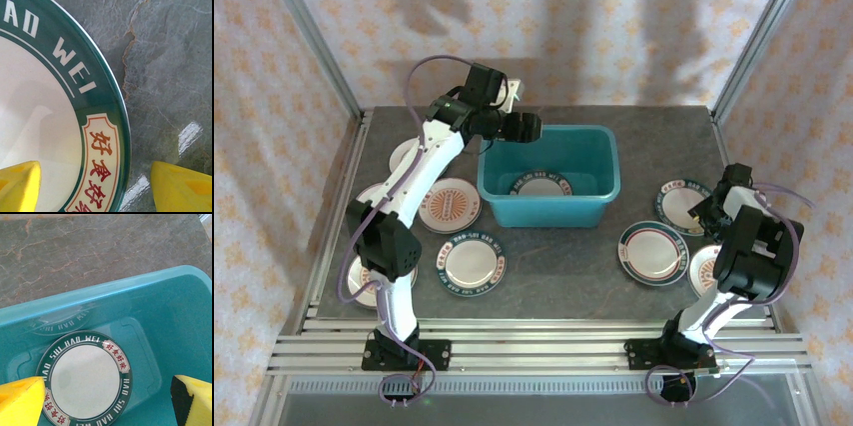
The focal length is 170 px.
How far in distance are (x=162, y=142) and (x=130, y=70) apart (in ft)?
0.147

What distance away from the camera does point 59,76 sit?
0.290ft

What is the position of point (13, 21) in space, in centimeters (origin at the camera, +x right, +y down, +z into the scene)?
(-4.6, -4.2, 8.2)

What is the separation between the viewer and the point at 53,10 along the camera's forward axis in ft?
0.244

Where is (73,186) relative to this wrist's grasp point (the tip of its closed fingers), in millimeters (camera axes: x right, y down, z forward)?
(-15, 16, 13)

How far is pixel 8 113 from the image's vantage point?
10.3cm

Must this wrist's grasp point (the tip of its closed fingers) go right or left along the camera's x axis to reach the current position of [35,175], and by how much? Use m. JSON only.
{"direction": "left", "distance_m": 0.030}

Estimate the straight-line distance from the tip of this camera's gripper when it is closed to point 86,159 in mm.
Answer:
8

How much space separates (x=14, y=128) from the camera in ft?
0.345

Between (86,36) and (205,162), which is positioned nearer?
(86,36)

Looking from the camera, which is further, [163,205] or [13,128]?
[13,128]

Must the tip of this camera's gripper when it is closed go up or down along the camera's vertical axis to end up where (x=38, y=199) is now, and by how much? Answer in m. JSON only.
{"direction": "down", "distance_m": 0.030}

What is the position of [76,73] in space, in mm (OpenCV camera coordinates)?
(-14, -16, 83)

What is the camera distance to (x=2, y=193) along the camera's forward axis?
5.8cm

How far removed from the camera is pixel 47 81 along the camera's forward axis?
0.306ft

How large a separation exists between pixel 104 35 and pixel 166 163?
0.073 meters

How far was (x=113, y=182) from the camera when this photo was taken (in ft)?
0.297

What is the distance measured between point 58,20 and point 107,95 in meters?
0.041

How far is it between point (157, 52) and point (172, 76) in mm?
15

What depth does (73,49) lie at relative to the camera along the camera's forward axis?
7.9 cm

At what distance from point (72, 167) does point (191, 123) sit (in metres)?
0.073

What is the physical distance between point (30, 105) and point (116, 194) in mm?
70

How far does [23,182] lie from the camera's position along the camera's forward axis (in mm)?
71

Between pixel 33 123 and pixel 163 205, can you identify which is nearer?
pixel 163 205

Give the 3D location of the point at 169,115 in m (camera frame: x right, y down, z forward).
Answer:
(0.035, 0.005, 0.097)
